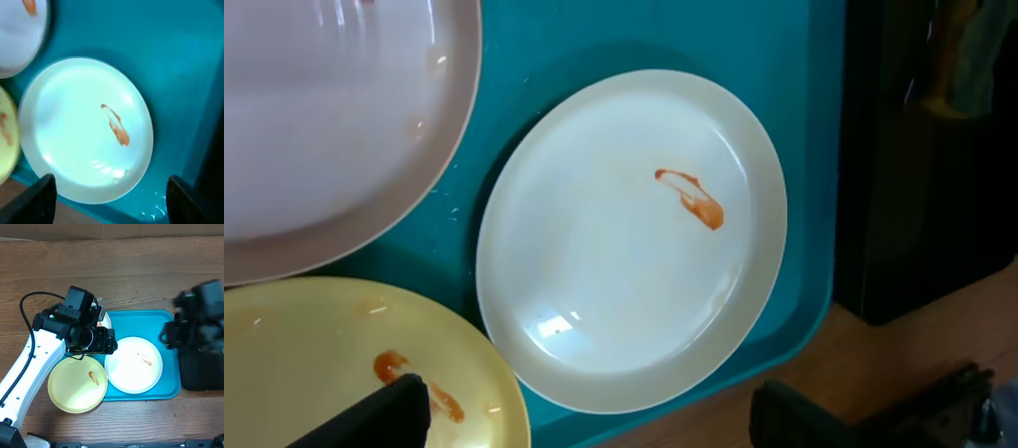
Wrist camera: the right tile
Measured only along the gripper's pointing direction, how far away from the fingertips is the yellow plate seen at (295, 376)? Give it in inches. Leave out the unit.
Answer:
2.9
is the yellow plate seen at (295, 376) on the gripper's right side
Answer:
no
